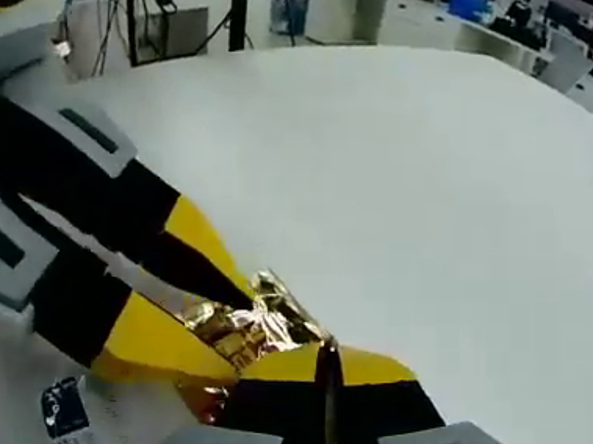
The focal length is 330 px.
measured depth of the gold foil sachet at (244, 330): 0.132m.
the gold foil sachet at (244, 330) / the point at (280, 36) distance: 3.710m.
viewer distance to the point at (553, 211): 0.217m.
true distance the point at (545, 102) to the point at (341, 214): 0.605m.
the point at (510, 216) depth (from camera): 0.206m.
